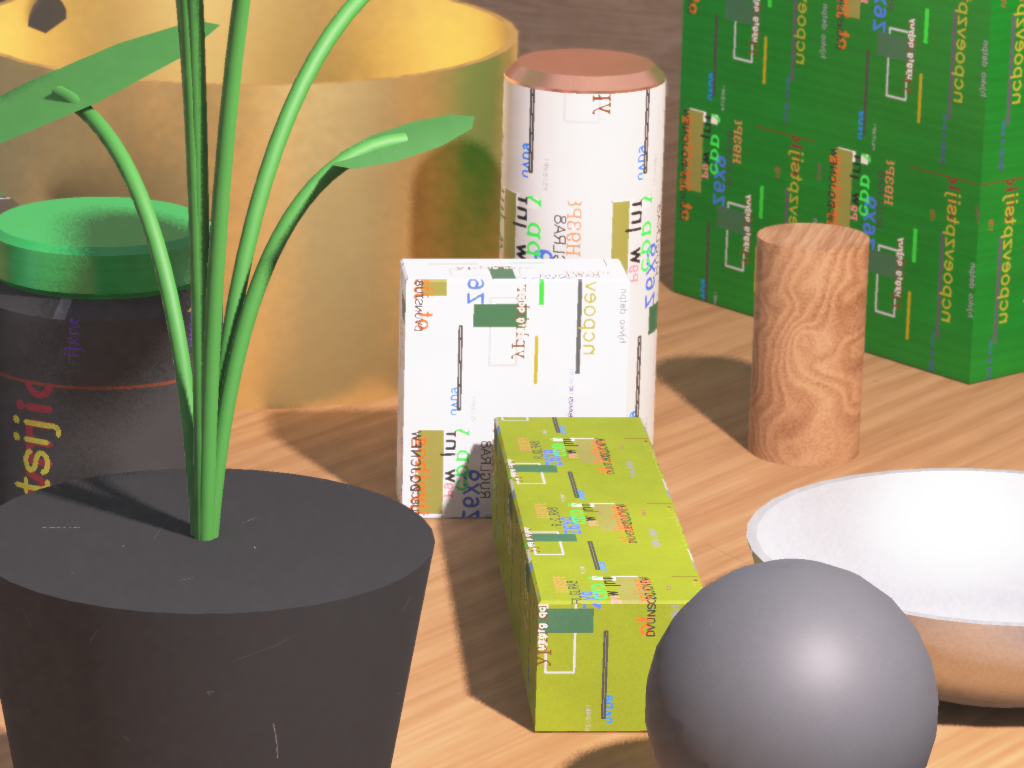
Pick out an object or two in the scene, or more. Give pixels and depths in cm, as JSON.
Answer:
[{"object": "cylinder", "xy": [808, 344], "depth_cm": 134.2}]

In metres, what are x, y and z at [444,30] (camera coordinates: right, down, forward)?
(-0.025, -0.134, 1.528)

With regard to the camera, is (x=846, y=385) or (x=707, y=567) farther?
(x=846, y=385)

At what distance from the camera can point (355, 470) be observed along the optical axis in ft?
4.388

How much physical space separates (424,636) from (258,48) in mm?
437

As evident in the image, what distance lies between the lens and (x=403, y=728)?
1.111 metres

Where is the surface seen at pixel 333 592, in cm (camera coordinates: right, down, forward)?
(-4.1, 4.7, 91.9)

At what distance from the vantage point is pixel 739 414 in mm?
1411

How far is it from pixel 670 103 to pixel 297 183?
0.548m

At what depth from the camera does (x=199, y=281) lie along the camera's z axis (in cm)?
93.2

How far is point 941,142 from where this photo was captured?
1444mm

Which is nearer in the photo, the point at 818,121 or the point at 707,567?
the point at 707,567

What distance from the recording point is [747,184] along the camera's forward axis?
5.006ft

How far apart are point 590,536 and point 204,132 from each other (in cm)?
27.2

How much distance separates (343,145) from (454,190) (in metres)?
0.054

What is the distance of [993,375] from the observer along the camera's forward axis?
1460 millimetres

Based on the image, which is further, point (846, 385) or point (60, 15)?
point (60, 15)

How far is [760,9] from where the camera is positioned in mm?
1505
